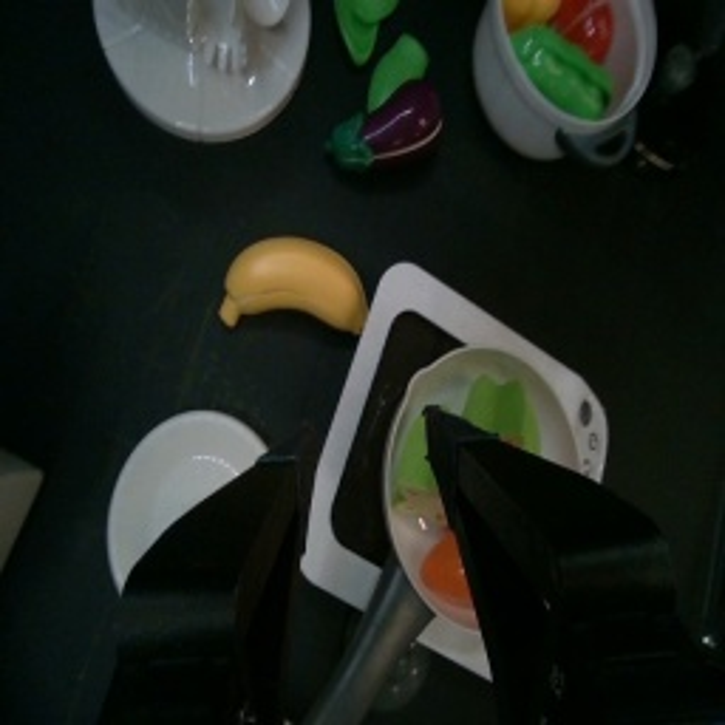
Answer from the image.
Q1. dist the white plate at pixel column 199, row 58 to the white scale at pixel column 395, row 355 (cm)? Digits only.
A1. 18.6

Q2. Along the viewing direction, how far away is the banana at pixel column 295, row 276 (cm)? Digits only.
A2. 26.1

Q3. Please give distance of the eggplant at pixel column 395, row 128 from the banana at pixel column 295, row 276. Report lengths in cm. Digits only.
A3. 9.5

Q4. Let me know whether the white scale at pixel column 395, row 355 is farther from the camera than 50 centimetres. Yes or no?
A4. No.

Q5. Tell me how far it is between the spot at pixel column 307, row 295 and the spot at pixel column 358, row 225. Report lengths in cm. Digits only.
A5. 5.9

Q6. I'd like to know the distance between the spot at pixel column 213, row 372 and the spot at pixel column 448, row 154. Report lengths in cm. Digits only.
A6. 19.4

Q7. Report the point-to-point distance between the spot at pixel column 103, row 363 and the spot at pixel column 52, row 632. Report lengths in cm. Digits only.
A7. 11.8

